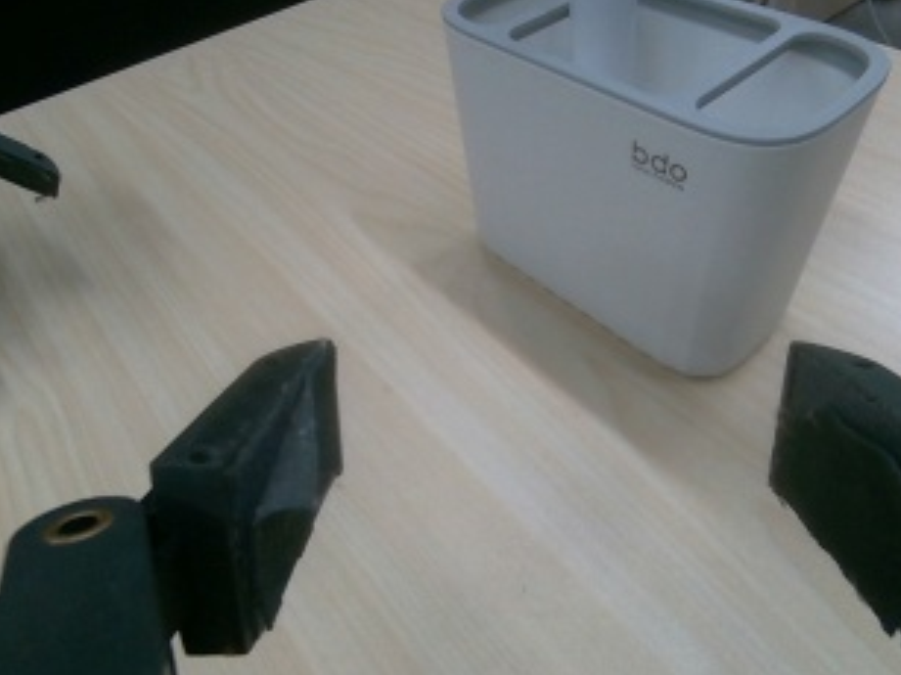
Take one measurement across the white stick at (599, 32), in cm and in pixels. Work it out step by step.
Actual span ≈ 2.2 cm
Opposite edges: (573, 32), (635, 32)
Span in pixels = 635 − 573 = 62 px
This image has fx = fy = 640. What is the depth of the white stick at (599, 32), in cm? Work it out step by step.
Distance = focal length × actual span / span in pixels = 640 × 2.2 / 62 = 22.7 cm
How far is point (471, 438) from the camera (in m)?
0.249
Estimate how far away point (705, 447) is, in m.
0.240
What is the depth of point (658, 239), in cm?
21.3
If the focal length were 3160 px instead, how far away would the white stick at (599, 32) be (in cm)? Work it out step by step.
Distance = focal length × actual span / span in pixels = 3160 × 2.2 / 62 = 112.1 cm
